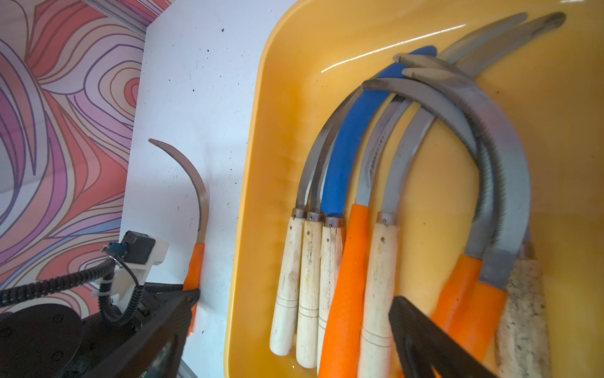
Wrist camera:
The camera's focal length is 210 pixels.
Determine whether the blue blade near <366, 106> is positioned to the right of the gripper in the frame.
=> Yep.
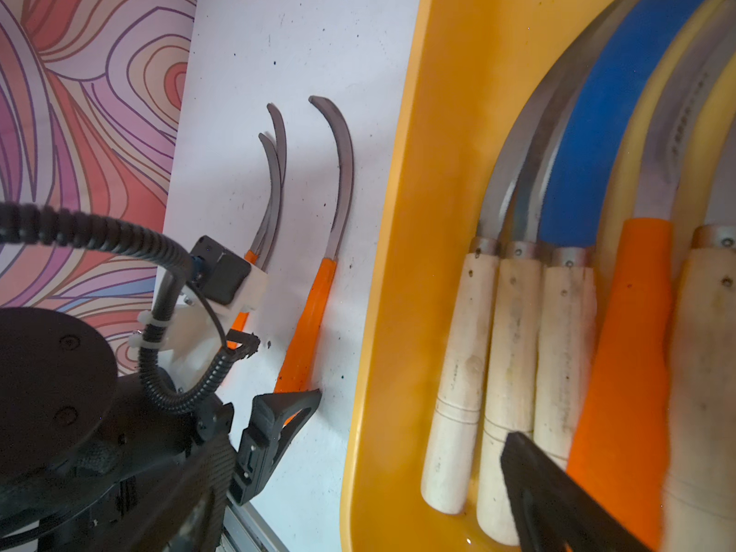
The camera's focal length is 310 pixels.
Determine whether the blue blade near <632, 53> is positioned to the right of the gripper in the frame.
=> Yep.
